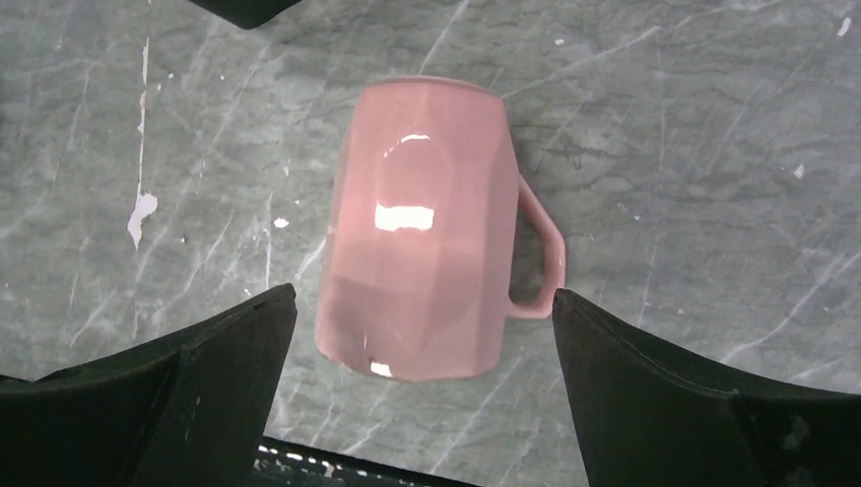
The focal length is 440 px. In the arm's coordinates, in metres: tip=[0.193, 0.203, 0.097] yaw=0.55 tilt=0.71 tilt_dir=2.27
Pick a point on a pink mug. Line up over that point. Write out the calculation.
Pink mug: pixel (413, 304)
Spot straight below the gripper: (425, 290)
Offset right in the image ≈ -0.004 m
Offset up in the image ≈ -0.006 m
Image right, in the arm's axes = (cos(yaw), sin(yaw)) = (cos(0.55), sin(0.55)) = (0.853, 0.523)
Image up, in the arm's axes = (-sin(yaw), cos(yaw)) = (-0.523, 0.853)
Move = offset right · image right + offset up · image up = -0.004 · (0.853, 0.523) + (-0.006) · (-0.523, 0.853) = (0.000, -0.007) m
New position = tip + move = (0.193, 0.203) + (0.000, -0.007) = (0.193, 0.196) m
Length of the move = √(0.000² + (-0.007)²) = 0.007 m
Already lined up (within 0.02 m)? 0.007 < 0.02, so yes
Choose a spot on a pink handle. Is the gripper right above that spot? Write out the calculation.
Pink handle: pixel (536, 309)
Spot straight below the gripper: (425, 290)
Offset right in the image ≈ 0.047 m
Offset up in the image ≈ -0.030 m
Image right, in the arm's axes = (cos(yaw), sin(yaw)) = (cos(0.55), sin(0.55)) = (0.853, 0.523)
Image up, in the arm's axes = (-sin(yaw), cos(yaw)) = (-0.523, 0.853)
Move = offset right · image right + offset up · image up = 0.047 · (0.853, 0.523) + (-0.030) · (-0.523, 0.853) = (0.056, -0.001) m
New position = tip + move = (0.193, 0.203) + (0.056, -0.001) = (0.249, 0.202) m
Length of the move = √(0.056² + (-0.001)²) = 0.056 m
Lined up (within 0.02 m)? 0.056 ≥ 0.02, so no
